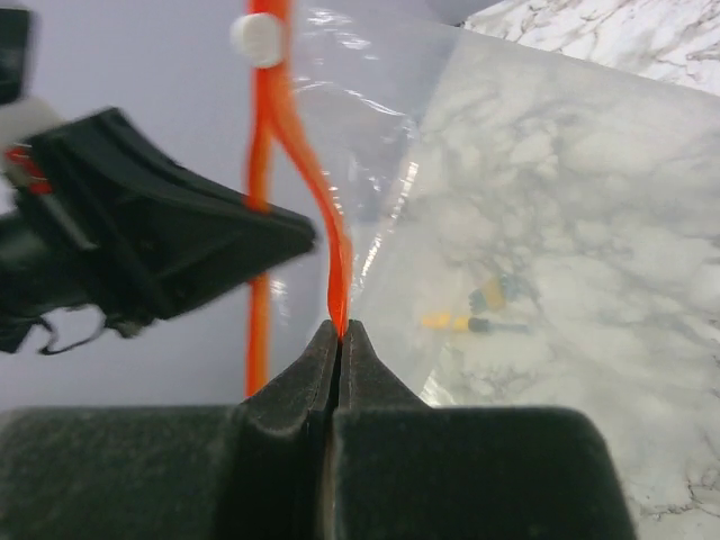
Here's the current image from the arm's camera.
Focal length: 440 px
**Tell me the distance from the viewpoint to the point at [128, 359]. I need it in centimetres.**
That's 66.4 centimetres.

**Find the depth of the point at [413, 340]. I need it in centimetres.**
54.8 centimetres.

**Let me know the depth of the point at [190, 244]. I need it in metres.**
Around 0.212 metres.

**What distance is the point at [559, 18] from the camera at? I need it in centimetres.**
Close to 54.0 centimetres.

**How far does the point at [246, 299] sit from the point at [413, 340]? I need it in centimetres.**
They're about 30.9 centimetres apart.

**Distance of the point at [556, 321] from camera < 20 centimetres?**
No.

